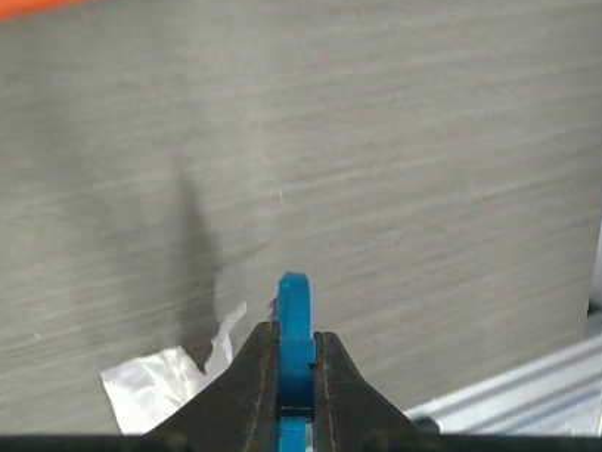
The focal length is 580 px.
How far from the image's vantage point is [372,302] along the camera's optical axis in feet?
1.186

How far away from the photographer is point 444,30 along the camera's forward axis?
32.4 cm

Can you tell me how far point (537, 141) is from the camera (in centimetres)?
37.7

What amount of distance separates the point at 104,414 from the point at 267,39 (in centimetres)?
21.4

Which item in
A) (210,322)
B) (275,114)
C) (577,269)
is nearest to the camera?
(275,114)

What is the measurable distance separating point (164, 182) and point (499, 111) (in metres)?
0.207

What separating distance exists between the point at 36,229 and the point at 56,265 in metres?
0.020

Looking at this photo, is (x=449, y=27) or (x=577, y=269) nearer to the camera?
(x=449, y=27)

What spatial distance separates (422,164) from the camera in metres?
0.346

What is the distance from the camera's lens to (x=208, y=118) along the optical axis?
0.285m

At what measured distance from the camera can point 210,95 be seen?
281mm

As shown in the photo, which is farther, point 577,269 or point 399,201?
point 577,269

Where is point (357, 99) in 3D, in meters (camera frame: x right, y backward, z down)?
(0.030, -0.315, -0.067)

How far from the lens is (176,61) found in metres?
0.271

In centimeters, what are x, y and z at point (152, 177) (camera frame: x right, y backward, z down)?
(-7.1, -28.2, -2.3)

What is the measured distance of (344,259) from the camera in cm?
34.3

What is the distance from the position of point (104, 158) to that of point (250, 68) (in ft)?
0.267

